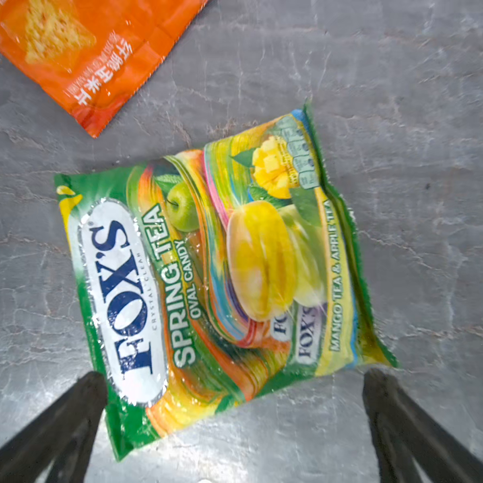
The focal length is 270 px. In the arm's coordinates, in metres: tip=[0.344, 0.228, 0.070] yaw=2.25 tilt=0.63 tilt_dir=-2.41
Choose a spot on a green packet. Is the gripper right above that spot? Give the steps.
Green packet: pixel (215, 247)
Where the gripper would land: (231, 359)
Error right in the image ~ -0.008 m
Error up in the image ~ 0.049 m
Image right, in the arm's axes = (cos(yaw), sin(yaw)) = (cos(2.25), sin(2.25)) = (-0.628, 0.778)
Image up, in the arm's axes = (-sin(yaw), cos(yaw)) = (-0.778, -0.628)
Move = error right * image right + error up * image up = -0.008 * (-0.628, 0.778) + 0.049 * (-0.778, -0.628) = (-0.033, -0.037) m
Target = tip + move = (0.344, 0.228) + (-0.033, -0.037) = (0.311, 0.191) m
Length of the move = sqrt((-0.033)**2 + (-0.037)**2) = 0.050 m
Lined up (within 0.02 m)? 0.050 >= 0.02, so no
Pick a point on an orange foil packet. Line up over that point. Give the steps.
Orange foil packet: pixel (89, 47)
Where the gripper would land: (231, 359)
Error right in the image ~ -0.086 m
Error up in the image ~ 0.166 m
Image right, in the arm's axes = (cos(yaw), sin(yaw)) = (cos(2.25), sin(2.25)) = (-0.628, 0.778)
Image up, in the arm's axes = (-sin(yaw), cos(yaw)) = (-0.778, -0.628)
Move = error right * image right + error up * image up = -0.086 * (-0.628, 0.778) + 0.166 * (-0.778, -0.628) = (-0.075, -0.171) m
Target = tip + move = (0.344, 0.228) + (-0.075, -0.171) = (0.269, 0.057) m
Length of the move = sqrt((-0.075)**2 + (-0.171)**2) = 0.187 m
Lined up to begin with (within 0.02 m)? 0.187 >= 0.02, so no
